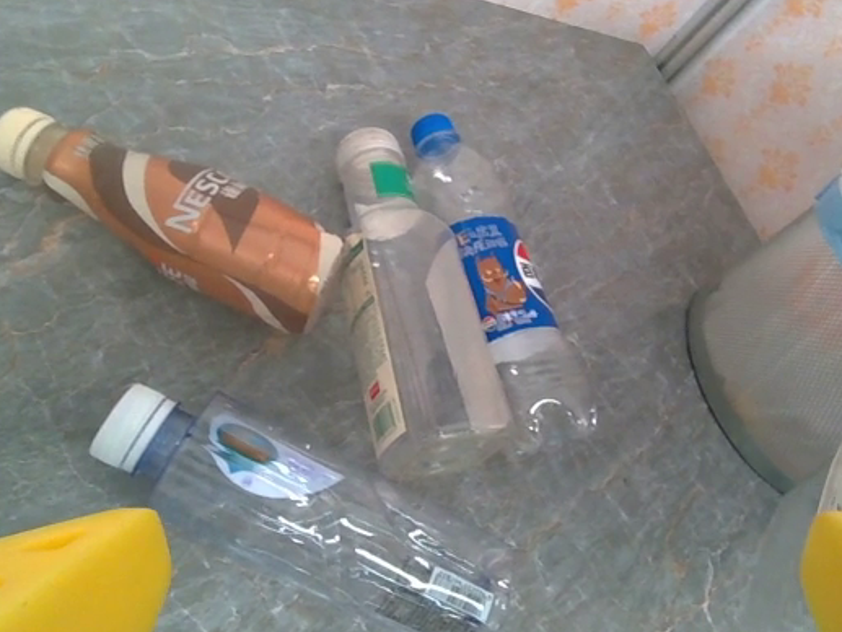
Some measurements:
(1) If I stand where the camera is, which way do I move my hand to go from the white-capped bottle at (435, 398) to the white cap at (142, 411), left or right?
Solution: Left
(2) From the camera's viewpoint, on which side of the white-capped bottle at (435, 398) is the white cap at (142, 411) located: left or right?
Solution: Left
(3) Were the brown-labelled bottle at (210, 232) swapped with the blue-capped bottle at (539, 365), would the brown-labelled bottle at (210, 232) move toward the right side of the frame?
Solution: Yes
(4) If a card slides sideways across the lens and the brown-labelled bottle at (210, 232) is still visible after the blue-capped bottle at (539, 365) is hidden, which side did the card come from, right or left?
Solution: Right
